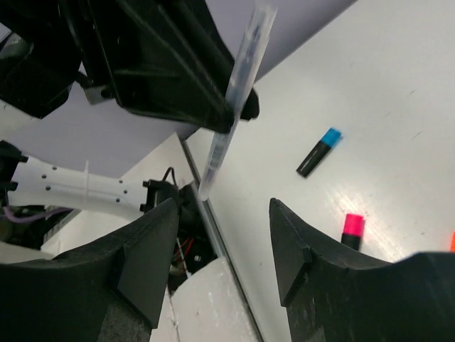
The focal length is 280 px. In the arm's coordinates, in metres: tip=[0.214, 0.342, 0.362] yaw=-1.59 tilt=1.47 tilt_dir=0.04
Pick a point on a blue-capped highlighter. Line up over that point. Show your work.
Blue-capped highlighter: pixel (330, 138)
Going straight down, the gripper lands at: (353, 297)
Offset right in the picture ≈ 0.022 m, ignoring height (the point only appears left of the landing spot because of the viewpoint)
Offset up in the picture ≈ 0.262 m
Picture right, in the arm's axes = (cos(yaw), sin(yaw)) = (cos(-1.59), sin(-1.59)) = (-0.019, -1.000)
Picture up, in the arm's axes = (-sin(yaw), cos(yaw)) = (1.000, -0.019)
Move = offset right × picture right + offset up × picture up = 0.022 × (-0.019, -1.000) + 0.262 × (1.000, -0.019) = (0.262, -0.027) m
New position = tip + move = (0.214, 0.342) + (0.262, -0.027) = (0.476, 0.315) m
Length of the move = √(0.262² + (-0.027)²) = 0.263 m
Lined up before the move (within 0.02 m)? 0.263 ≥ 0.02, so no
